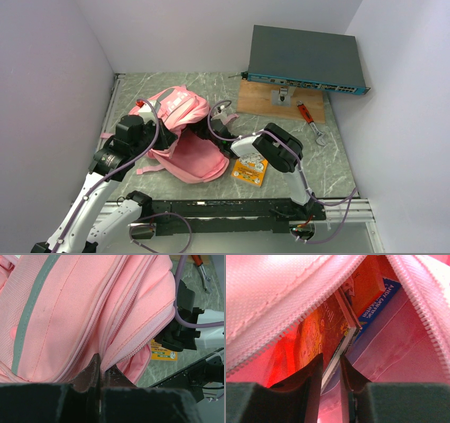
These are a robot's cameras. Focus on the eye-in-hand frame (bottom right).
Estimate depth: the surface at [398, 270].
approximately 86 millimetres
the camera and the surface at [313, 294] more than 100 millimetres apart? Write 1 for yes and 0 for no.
0
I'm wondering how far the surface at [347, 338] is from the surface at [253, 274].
approximately 89 millimetres
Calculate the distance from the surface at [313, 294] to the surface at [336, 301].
approximately 73 millimetres
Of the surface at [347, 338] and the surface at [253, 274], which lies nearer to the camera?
the surface at [253, 274]
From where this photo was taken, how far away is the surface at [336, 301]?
approximately 155 millimetres
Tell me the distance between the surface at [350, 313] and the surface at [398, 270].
approximately 62 millimetres
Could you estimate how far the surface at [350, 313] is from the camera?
approximately 142 millimetres
